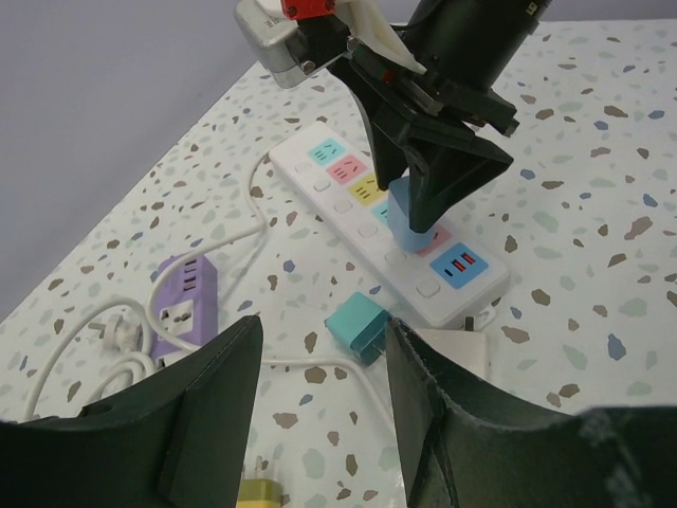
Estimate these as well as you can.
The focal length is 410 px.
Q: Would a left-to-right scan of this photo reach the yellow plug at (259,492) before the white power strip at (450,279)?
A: Yes.
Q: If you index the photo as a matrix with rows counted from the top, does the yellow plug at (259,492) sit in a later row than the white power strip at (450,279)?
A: Yes.
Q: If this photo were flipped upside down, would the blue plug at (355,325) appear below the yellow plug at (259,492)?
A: Yes.
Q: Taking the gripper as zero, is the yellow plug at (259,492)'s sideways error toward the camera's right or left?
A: Left.
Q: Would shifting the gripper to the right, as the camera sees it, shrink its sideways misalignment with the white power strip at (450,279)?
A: Yes.
